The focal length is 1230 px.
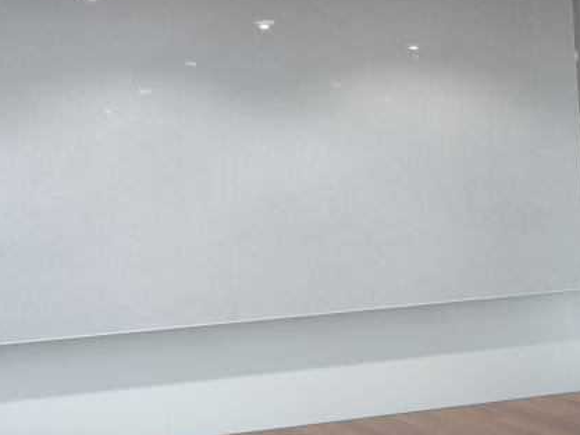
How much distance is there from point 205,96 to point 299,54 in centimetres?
73

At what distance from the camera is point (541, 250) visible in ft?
29.4

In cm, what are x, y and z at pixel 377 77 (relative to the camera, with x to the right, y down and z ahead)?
(61, -98, 858)

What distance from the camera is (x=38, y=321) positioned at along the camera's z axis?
309 inches

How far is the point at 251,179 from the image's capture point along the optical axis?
8289mm

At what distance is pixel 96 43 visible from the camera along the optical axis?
26.2ft

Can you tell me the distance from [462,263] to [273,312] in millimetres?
1436

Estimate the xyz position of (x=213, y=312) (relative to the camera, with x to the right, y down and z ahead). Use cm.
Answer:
(-51, 63, 820)

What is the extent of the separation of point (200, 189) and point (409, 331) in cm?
188

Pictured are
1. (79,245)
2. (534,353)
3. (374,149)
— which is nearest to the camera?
(79,245)

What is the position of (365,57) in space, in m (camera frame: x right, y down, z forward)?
(0.52, -1.11, 8.55)

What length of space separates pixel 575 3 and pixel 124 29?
348cm

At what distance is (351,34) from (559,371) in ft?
9.76

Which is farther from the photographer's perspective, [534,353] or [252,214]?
[534,353]

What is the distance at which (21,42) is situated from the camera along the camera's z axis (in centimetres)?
784

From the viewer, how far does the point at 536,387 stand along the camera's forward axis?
9.15 metres

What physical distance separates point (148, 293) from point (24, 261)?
826 mm

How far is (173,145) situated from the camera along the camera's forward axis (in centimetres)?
813

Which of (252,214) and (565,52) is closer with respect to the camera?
(252,214)

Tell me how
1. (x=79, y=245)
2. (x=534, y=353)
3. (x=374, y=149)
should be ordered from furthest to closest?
(x=534, y=353), (x=374, y=149), (x=79, y=245)

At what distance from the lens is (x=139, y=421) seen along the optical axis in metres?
8.25

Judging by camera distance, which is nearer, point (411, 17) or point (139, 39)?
point (139, 39)

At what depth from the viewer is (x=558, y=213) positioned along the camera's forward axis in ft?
29.5
